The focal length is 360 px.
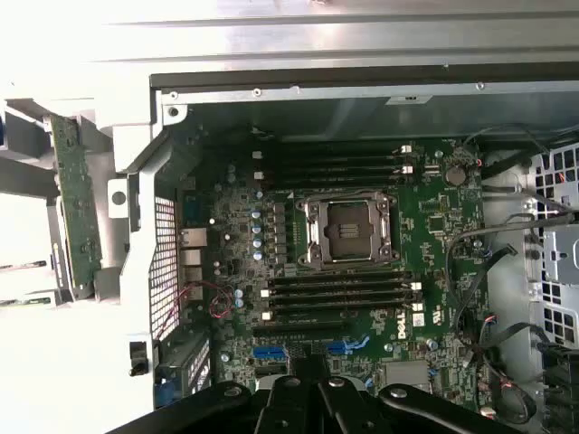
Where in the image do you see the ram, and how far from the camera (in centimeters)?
(77, 207), 31.3 centimeters

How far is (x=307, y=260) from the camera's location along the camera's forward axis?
0.36m

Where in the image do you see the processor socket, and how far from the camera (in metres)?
(349, 231), 0.361 metres

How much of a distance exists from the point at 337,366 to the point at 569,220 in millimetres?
258

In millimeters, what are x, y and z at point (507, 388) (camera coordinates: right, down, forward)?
(224, 172, 362)

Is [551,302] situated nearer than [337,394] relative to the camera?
No

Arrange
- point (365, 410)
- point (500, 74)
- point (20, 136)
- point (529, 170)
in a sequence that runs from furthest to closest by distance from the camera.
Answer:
1. point (529, 170)
2. point (20, 136)
3. point (500, 74)
4. point (365, 410)

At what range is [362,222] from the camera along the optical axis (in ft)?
1.19

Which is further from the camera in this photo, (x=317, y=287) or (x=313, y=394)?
(x=317, y=287)

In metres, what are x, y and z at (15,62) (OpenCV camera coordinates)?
(-0.293, -0.171, 0.379)

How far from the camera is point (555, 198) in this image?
35.2 cm

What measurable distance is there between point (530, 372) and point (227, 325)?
324 millimetres

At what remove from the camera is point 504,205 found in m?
0.38

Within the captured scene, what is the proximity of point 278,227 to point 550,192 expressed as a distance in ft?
0.92

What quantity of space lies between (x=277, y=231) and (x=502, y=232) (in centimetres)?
23.9

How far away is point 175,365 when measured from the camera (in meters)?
0.25

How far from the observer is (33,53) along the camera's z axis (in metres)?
0.38

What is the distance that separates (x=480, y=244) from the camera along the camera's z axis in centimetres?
36.4

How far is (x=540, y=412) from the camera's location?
1.175 feet
